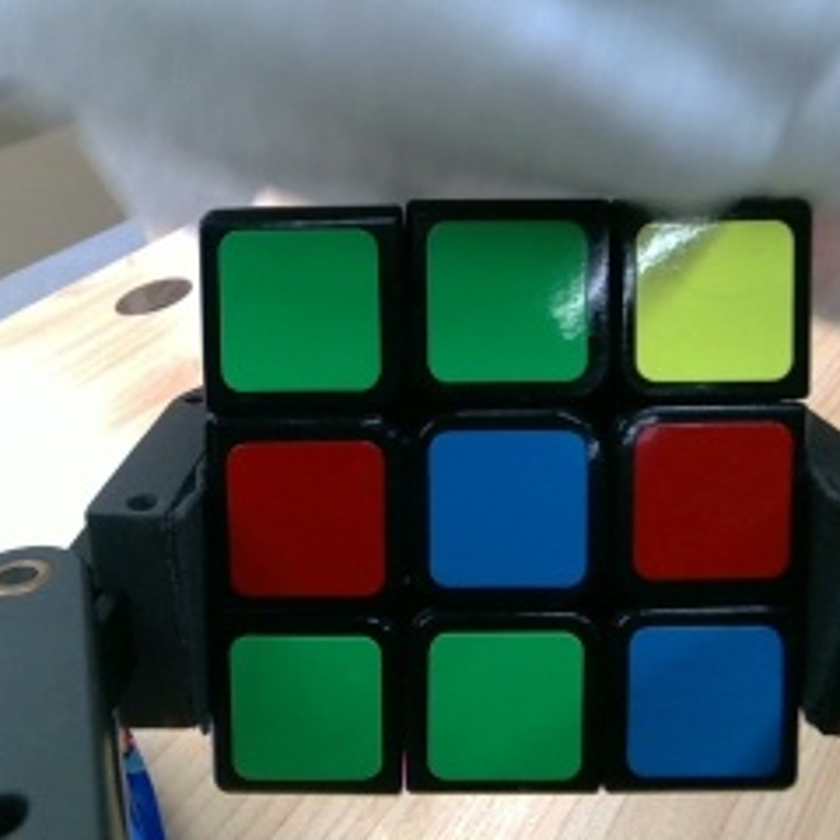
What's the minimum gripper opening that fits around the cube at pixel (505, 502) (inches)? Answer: 0.6 inches
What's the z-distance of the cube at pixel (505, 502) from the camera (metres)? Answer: 0.075 metres
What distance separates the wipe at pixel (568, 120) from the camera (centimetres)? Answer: 7.7 centimetres
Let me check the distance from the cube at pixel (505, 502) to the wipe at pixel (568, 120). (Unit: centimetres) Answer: 3.9 centimetres
